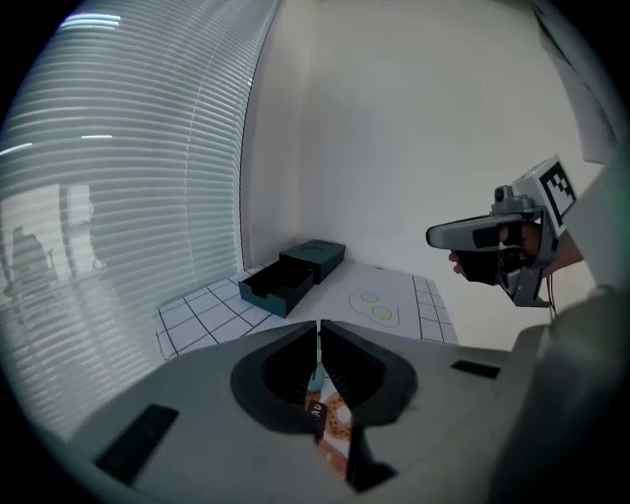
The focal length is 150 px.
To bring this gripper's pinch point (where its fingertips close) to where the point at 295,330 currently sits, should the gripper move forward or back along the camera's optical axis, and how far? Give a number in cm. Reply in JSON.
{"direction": "back", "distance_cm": 2.0}

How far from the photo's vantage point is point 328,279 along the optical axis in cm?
45.8

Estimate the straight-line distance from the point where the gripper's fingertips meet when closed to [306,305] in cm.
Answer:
23.4

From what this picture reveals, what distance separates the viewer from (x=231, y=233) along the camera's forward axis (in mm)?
441

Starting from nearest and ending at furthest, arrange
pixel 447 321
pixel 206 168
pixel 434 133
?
pixel 447 321 → pixel 206 168 → pixel 434 133

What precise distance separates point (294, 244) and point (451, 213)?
666mm

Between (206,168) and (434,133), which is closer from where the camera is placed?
(206,168)

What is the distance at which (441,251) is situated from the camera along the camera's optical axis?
0.443m

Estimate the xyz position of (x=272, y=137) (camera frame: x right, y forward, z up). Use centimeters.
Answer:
(-16.2, 45.3, 41.7)

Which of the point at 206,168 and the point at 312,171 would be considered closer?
the point at 206,168

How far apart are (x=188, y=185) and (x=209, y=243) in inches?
6.67

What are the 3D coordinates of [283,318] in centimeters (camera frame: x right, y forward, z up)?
(-6.6, 28.4, -13.8)

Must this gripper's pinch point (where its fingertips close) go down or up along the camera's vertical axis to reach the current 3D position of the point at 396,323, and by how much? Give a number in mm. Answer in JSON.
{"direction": "down", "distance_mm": 100}

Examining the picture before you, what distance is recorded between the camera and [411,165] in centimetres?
42.8

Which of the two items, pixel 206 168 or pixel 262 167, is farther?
pixel 262 167

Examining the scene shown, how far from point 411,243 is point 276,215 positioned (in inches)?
20.77

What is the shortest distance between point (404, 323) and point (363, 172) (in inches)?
20.13

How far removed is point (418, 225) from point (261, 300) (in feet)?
1.796

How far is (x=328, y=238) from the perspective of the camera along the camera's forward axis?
643mm

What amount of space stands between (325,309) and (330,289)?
8.6 cm

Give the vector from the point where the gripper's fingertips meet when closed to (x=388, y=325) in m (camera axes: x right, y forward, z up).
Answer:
(0.140, 0.161, -0.100)

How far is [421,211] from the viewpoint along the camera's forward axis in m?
0.451

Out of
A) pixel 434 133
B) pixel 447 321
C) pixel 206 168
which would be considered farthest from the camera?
pixel 434 133

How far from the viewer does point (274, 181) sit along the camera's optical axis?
0.519m

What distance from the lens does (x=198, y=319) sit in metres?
0.242

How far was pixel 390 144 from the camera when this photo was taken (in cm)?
44.0

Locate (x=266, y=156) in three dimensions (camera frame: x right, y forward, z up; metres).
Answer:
(-0.177, 0.457, 0.336)
